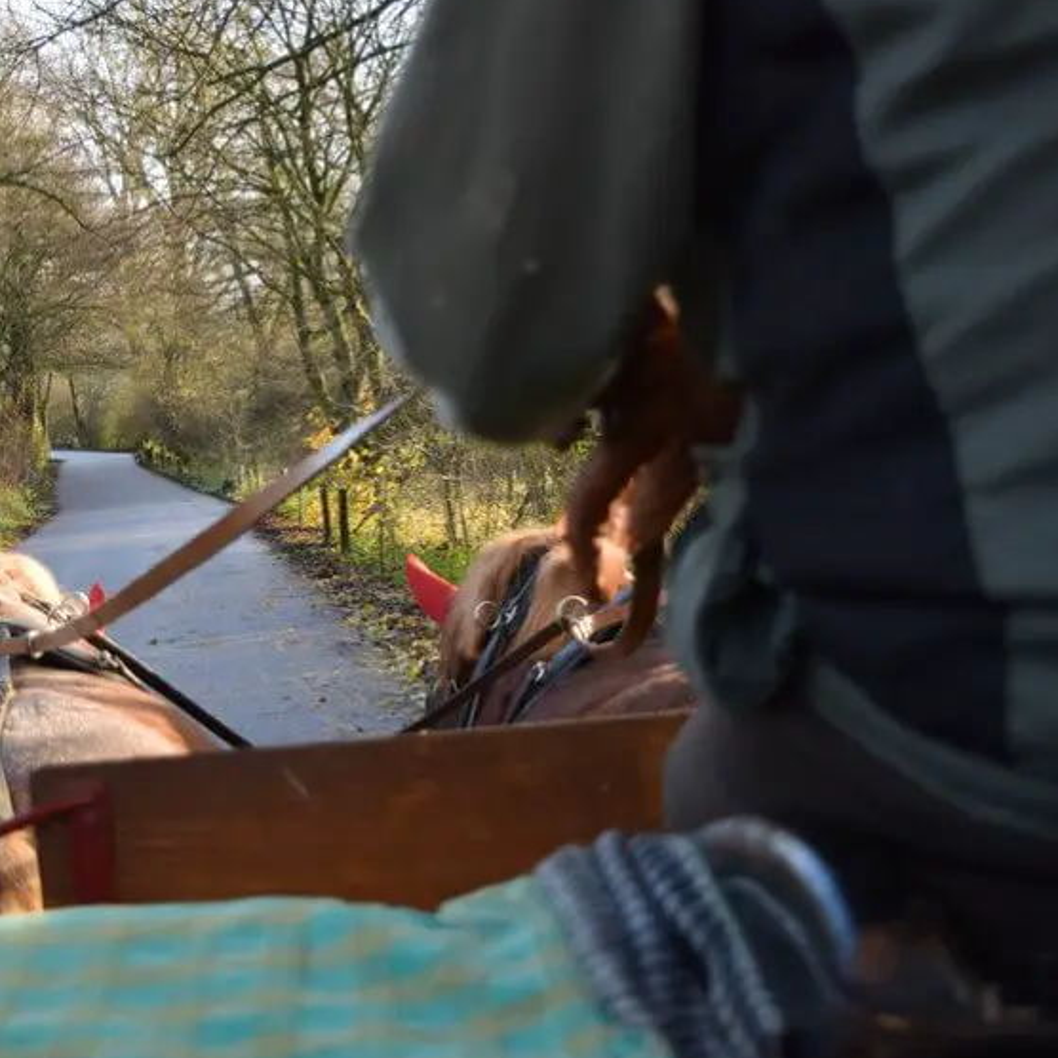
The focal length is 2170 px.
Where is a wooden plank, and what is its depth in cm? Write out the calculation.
Position in the image: (362, 811)
Edges: (37, 840), (659, 783)
Apparent size = √((659 − 37)² + (840 − 783)²) = 625 px
Real size ≈ 77.1 cm
Distance from the camera = focal length × real size ÷ apparent size = 2170 × 77.1 ÷ 625 = 267.7 cm
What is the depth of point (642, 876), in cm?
187.5
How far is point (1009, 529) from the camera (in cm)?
178.2
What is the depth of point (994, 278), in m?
1.77
